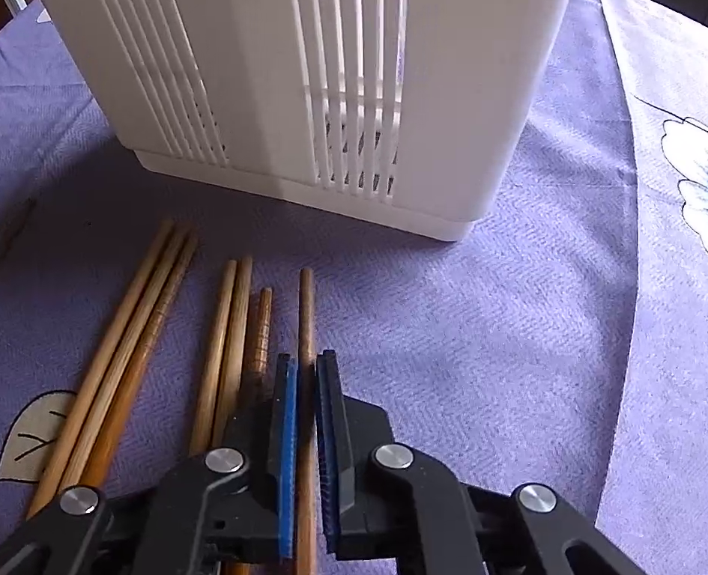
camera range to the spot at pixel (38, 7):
0.25 m
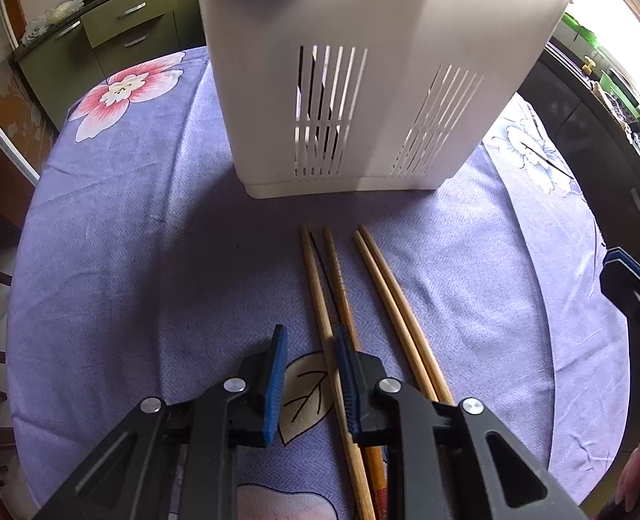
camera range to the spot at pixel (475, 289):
0.15 m
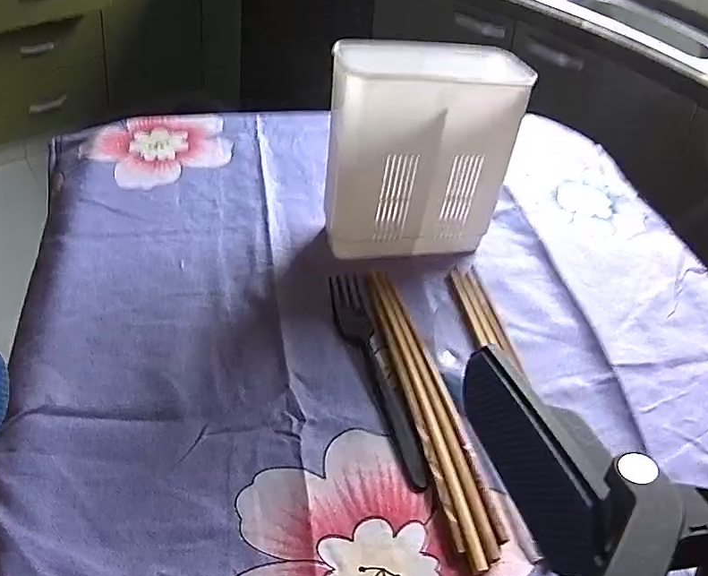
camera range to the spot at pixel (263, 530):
0.28 m
